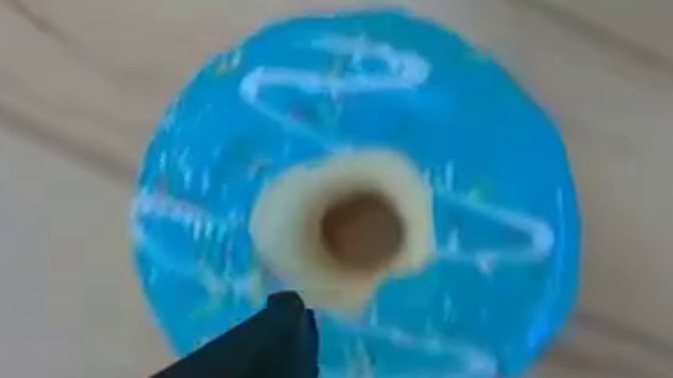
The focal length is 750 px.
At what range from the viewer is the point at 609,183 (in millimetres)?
153

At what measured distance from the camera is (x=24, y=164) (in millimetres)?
173

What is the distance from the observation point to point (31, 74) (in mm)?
173

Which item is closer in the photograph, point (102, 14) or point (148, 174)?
point (148, 174)

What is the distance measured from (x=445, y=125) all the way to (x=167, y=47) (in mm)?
69

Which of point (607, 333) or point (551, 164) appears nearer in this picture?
point (551, 164)

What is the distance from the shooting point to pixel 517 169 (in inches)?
5.08

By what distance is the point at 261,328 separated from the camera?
0.313 ft

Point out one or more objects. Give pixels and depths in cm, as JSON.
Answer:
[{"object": "blue donut", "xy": [356, 227], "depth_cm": 14.1}]

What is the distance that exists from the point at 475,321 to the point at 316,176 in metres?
0.038

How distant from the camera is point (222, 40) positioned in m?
0.166

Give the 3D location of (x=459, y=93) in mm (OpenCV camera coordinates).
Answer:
(22, -17, 130)

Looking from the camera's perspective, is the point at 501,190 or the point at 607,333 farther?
the point at 607,333

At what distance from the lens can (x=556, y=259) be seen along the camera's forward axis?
0.129 metres

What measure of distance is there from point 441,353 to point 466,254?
18mm

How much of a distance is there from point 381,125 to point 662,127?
2.52 inches

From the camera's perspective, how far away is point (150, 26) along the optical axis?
0.168 meters

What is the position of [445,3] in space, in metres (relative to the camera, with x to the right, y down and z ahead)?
(0.024, -0.039, 0.158)
